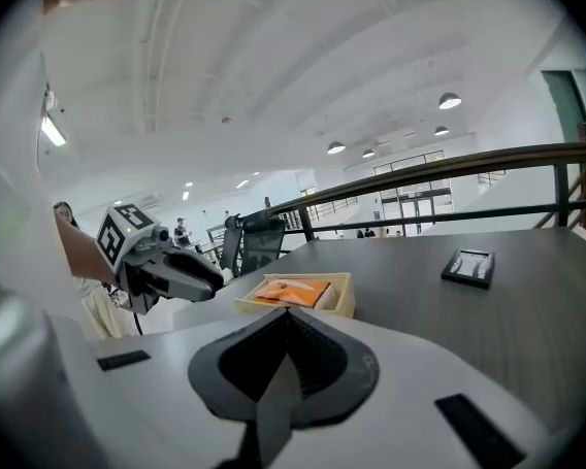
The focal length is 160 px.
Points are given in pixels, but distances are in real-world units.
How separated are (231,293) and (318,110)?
486.9 centimetres

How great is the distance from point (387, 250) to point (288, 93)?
4066mm

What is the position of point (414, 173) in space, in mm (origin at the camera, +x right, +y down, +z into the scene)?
(501, -251, 529)

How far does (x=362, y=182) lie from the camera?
712mm

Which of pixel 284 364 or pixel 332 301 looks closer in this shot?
pixel 284 364

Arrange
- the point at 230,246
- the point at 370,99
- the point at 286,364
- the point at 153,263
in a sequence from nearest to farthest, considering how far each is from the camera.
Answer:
the point at 153,263 < the point at 286,364 < the point at 230,246 < the point at 370,99

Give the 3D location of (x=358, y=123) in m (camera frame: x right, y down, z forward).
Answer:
(2.008, -3.383, 3.966)

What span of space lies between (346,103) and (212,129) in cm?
350.6

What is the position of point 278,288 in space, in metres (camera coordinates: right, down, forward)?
(-0.032, 0.114, 0.320)

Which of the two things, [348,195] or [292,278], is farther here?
[348,195]

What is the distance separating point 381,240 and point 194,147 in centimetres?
451.6

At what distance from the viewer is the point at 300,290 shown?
0.291 metres

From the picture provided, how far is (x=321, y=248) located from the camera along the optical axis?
2.416 ft

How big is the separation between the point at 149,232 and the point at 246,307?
22.6cm

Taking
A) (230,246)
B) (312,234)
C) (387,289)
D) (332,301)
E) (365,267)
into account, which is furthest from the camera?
(230,246)

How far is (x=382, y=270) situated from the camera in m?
0.407

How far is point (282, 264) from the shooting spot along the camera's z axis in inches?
27.06

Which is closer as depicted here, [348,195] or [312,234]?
[348,195]

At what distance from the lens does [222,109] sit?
103.88 inches

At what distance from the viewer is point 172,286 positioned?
16.2 centimetres

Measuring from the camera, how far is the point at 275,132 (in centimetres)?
406.3

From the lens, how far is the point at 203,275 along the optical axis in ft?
0.778

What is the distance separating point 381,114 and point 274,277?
5424 mm
